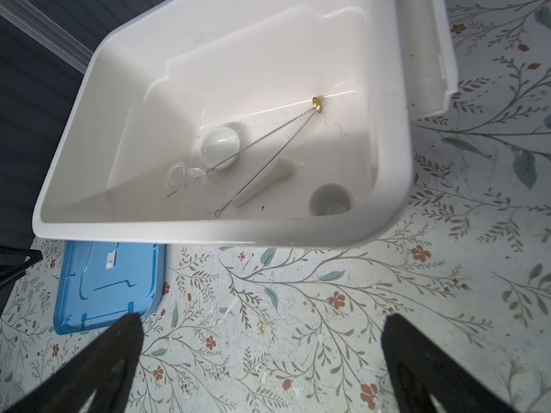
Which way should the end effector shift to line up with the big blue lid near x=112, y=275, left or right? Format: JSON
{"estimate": "left"}

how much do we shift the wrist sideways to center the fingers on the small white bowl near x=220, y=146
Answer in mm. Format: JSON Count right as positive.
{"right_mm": -59}

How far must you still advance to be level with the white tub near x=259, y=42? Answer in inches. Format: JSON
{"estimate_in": 9.9}

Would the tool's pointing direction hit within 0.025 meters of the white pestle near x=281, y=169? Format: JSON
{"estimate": false}

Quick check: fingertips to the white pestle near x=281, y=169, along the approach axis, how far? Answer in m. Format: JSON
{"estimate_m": 0.237}

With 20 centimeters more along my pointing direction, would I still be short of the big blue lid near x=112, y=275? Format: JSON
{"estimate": true}

